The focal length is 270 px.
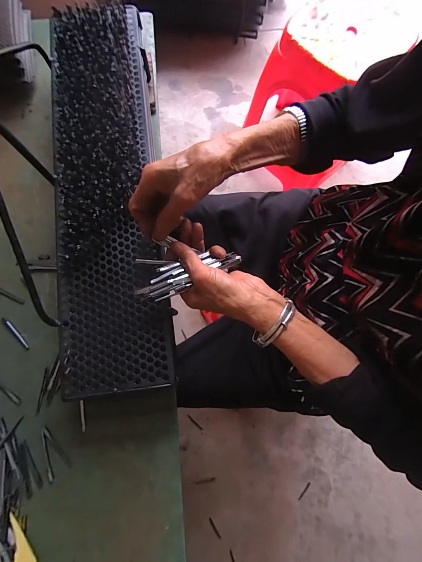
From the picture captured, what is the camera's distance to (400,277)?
250mm

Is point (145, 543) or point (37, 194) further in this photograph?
point (37, 194)

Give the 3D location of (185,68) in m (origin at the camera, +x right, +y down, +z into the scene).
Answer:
(-0.123, -1.030, 1.279)

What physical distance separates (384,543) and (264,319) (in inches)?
45.50

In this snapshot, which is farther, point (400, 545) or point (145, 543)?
point (400, 545)

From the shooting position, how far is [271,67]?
800 millimetres

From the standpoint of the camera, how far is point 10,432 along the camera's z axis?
0.363 m

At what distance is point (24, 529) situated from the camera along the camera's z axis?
0.340 m

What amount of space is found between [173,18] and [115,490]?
165.1cm

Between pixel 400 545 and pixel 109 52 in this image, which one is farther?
pixel 400 545

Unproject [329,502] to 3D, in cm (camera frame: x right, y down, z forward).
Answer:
(39.4, 74.1, 90.3)

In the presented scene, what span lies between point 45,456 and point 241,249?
0.444 meters

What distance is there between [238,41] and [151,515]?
69.18 inches

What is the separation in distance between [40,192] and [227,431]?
0.891 metres

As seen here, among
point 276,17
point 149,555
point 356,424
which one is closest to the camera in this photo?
point 356,424

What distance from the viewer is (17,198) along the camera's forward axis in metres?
0.434

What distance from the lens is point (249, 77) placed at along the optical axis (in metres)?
1.277

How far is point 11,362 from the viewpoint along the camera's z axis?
385 millimetres

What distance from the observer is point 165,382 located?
0.328 meters

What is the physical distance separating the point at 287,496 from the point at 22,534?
33.46 inches

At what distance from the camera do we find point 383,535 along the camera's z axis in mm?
906

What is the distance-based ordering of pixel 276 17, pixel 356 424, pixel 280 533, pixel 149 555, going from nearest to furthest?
1. pixel 356 424
2. pixel 149 555
3. pixel 280 533
4. pixel 276 17

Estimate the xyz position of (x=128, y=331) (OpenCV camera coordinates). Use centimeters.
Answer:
(-10.7, 6.5, 34.0)
